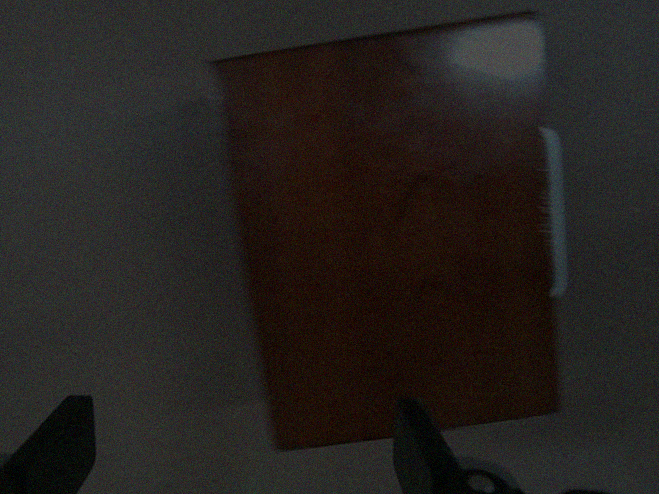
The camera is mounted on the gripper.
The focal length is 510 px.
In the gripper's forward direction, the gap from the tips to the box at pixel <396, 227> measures 26.1 cm.
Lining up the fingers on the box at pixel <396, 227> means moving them 10.9 cm to the right and 4.3 cm up.
